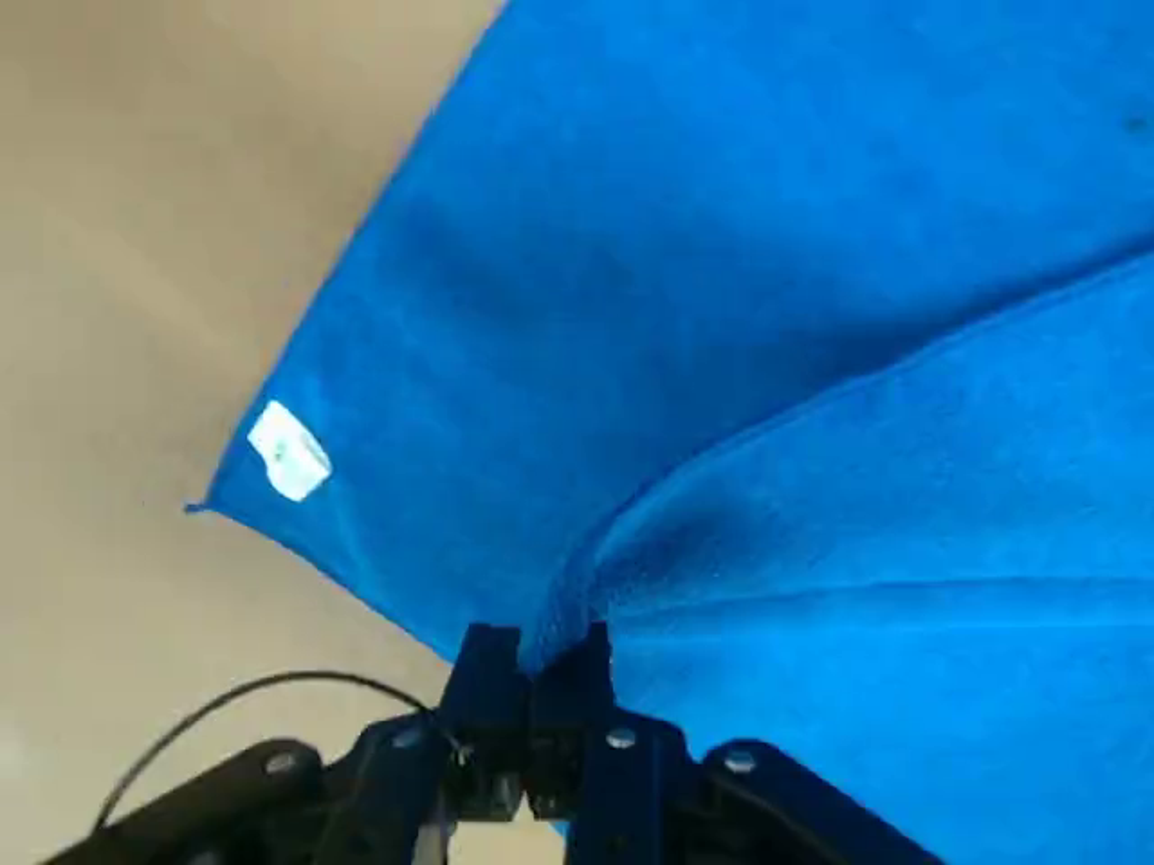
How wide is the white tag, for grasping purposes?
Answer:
Probably around 0.033 m.
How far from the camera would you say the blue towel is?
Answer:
The camera is 0.216 m from the blue towel.
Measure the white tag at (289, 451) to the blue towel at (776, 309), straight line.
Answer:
It comes to 0.185 m.
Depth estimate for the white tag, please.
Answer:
Looks like 0.267 m.
